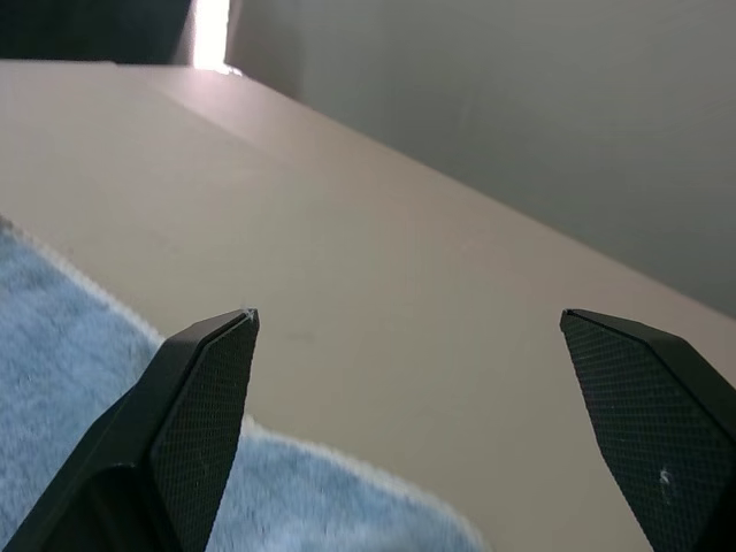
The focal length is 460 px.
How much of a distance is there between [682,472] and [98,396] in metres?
0.192

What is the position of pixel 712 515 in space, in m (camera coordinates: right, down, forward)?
(0.047, 0.032, 0.061)

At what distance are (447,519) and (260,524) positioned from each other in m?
0.078

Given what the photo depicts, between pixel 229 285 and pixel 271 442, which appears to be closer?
pixel 271 442

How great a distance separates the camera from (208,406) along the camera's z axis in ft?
0.239

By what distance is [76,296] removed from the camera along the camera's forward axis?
226 millimetres

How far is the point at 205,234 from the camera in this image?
0.326 m

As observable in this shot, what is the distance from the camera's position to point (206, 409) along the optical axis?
0.072m

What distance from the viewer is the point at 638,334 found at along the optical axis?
79mm

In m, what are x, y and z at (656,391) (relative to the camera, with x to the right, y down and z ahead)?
(0.046, 0.018, 0.071)

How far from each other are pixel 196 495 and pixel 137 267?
238 millimetres

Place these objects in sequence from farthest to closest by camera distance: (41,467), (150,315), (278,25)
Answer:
(278,25) > (150,315) > (41,467)

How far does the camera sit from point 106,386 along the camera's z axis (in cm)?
18.3

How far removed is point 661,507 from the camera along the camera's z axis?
0.070 m

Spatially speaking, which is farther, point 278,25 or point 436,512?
point 278,25

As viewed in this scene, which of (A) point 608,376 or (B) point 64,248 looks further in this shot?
(B) point 64,248

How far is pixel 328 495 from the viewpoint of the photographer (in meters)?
0.185

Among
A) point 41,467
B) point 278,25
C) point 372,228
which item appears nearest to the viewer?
point 41,467

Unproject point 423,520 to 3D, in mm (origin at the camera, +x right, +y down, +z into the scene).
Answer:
(26, 102, 187)

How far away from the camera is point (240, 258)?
31.1 centimetres

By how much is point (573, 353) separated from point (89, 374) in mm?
186

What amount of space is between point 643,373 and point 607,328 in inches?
0.50

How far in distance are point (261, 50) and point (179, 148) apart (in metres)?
0.487
